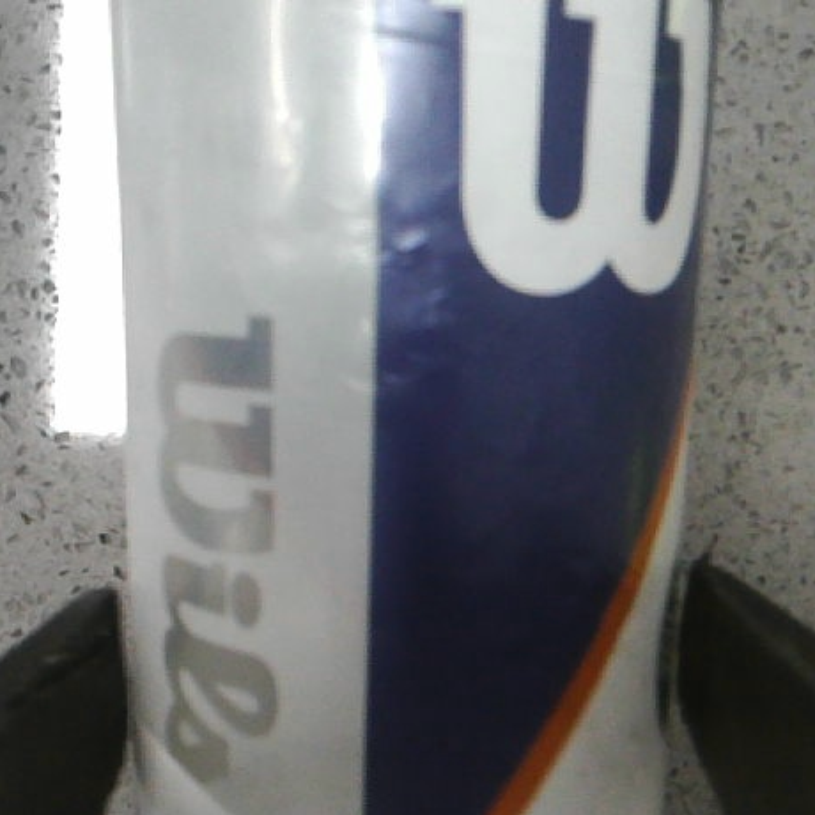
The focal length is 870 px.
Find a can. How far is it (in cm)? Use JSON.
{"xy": [413, 213], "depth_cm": 8.7}
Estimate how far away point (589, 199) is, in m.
0.091
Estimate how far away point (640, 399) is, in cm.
9.4
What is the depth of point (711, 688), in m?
0.106
